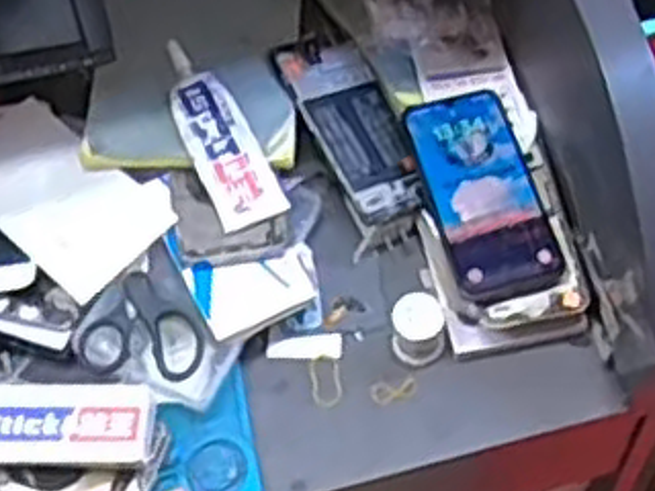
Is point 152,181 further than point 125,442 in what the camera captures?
Yes

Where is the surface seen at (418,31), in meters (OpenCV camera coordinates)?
(0.067, -0.158, 0.841)

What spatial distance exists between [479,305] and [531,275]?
0.040 m

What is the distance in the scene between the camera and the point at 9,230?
0.813 meters

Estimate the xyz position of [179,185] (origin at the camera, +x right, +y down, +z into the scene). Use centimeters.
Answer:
(-9.9, -4.2, 80.2)

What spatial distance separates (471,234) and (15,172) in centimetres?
32.3

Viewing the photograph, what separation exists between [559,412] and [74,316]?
12.92 inches

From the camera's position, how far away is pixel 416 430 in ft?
2.523

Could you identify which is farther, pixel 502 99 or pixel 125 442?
pixel 502 99

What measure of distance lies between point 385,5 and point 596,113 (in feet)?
0.774

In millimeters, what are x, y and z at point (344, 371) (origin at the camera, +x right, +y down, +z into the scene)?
(13, 84, 788)

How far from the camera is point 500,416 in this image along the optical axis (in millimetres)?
778

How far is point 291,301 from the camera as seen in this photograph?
0.770 m

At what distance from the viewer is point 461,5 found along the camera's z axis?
0.864m

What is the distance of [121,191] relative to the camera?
81.1 cm

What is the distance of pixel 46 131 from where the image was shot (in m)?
0.851

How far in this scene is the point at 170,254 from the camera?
78.7cm

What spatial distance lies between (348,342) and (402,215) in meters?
0.096

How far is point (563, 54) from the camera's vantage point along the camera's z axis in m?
0.718

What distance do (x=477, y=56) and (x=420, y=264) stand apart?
0.169 meters

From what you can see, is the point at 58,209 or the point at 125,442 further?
the point at 58,209
